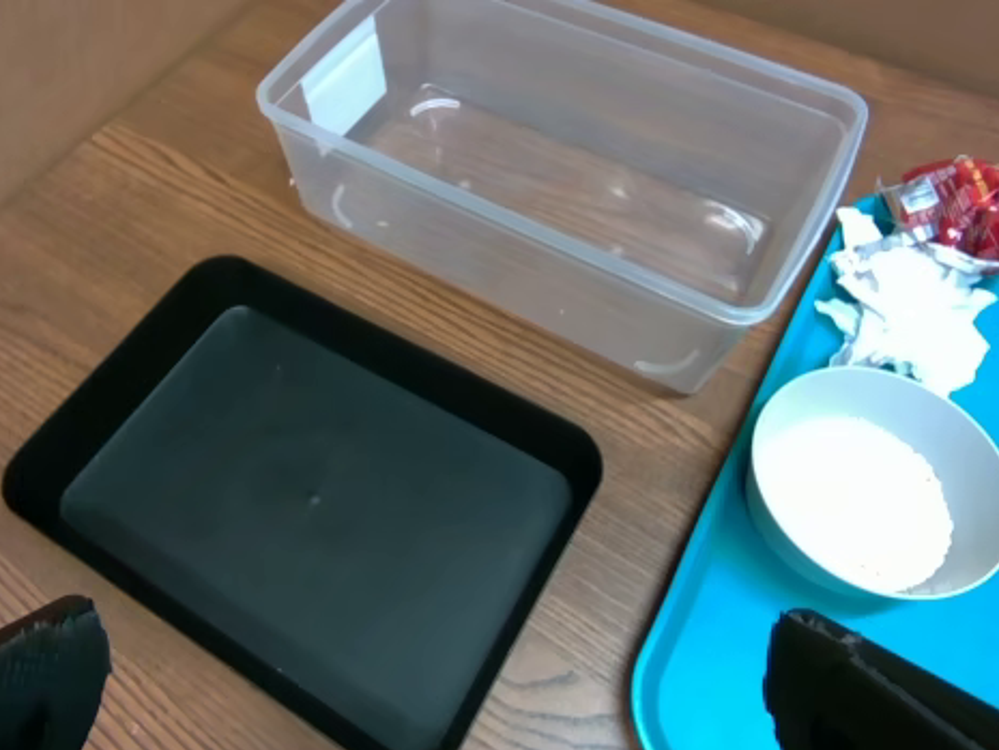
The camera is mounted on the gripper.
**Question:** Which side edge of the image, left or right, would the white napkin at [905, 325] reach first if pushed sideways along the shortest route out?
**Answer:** right

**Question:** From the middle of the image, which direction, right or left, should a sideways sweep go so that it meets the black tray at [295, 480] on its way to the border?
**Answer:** left

